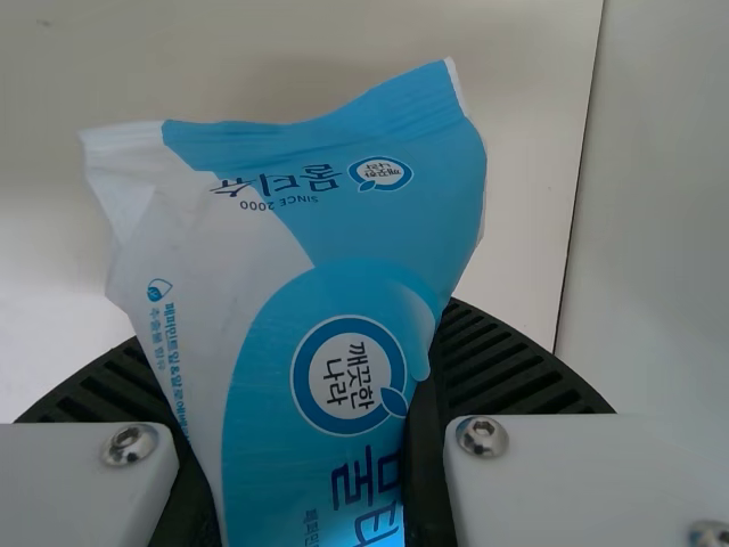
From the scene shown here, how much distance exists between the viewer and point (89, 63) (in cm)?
11.4

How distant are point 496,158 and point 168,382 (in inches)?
4.88

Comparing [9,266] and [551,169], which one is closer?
[9,266]

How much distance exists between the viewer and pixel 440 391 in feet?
0.263

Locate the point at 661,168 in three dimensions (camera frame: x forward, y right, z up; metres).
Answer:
(0.133, 0.089, 0.032)

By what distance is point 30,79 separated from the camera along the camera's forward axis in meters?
0.112

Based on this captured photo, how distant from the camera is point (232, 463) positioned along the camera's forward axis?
0.225 feet

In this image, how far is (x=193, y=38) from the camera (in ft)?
0.392

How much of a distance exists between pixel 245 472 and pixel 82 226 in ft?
0.297

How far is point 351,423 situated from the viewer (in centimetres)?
7.3

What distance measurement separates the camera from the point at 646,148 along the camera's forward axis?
13.7 cm

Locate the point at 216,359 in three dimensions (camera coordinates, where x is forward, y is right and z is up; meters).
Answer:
(0.071, -0.024, -0.014)

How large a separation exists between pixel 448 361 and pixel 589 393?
25 millimetres

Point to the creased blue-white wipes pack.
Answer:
[330,239]

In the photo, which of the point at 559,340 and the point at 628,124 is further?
the point at 559,340

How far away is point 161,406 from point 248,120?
8.5 cm

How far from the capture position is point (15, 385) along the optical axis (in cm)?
12.5

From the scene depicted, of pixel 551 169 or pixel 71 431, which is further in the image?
pixel 551 169
